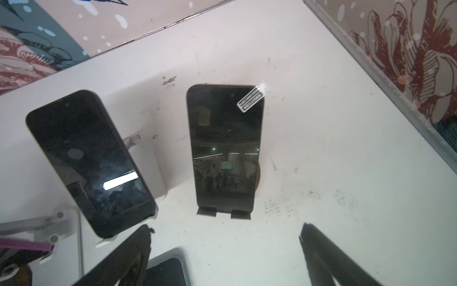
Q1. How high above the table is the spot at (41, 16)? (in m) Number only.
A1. 0.070

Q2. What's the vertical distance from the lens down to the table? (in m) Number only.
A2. 0.249

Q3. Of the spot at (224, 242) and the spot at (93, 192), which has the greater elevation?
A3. spot at (93, 192)

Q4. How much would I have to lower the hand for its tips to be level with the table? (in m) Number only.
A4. 0.144

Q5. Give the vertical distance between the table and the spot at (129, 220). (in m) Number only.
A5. 0.056

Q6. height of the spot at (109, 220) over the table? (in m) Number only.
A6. 0.060

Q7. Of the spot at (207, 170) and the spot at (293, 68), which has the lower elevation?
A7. spot at (293, 68)

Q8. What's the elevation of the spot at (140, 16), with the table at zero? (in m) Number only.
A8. 0.017

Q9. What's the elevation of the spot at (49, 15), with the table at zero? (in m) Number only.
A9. 0.069

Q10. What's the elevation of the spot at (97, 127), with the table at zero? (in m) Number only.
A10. 0.111

